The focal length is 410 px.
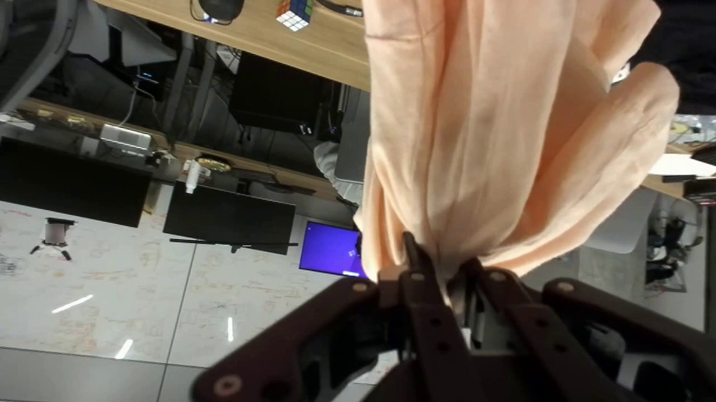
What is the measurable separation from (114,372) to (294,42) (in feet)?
9.183

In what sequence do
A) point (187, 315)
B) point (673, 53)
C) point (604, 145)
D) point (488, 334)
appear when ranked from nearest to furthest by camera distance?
point (488, 334) < point (604, 145) < point (673, 53) < point (187, 315)

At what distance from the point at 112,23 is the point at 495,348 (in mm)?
1971

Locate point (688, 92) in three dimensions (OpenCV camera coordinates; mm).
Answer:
(599, -201, 748)

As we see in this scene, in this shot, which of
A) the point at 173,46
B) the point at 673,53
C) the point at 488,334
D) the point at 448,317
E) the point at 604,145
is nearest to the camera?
the point at 448,317

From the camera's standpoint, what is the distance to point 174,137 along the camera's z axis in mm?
2785

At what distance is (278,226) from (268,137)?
2.599 feet

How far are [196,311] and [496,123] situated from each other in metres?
3.247

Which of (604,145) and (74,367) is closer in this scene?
(604,145)

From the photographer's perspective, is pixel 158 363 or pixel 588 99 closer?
pixel 588 99

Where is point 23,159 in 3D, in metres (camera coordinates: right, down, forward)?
(-2.175, -0.281, 2.658)

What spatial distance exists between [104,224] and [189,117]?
959 millimetres

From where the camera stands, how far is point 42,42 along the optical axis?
152.8 cm

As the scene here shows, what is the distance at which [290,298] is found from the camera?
3.208 metres

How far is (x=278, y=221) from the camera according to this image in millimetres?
3033

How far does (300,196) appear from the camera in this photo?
10.580 feet

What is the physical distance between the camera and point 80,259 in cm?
284.4

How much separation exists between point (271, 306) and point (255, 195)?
0.870 m

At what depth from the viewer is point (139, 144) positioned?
2.497m

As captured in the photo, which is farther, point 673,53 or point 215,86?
point 215,86

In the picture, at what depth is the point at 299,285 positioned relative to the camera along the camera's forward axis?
10.618ft

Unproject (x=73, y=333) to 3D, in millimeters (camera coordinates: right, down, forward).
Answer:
(-1947, 890, 2798)

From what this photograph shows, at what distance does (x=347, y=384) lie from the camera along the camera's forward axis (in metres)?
0.113
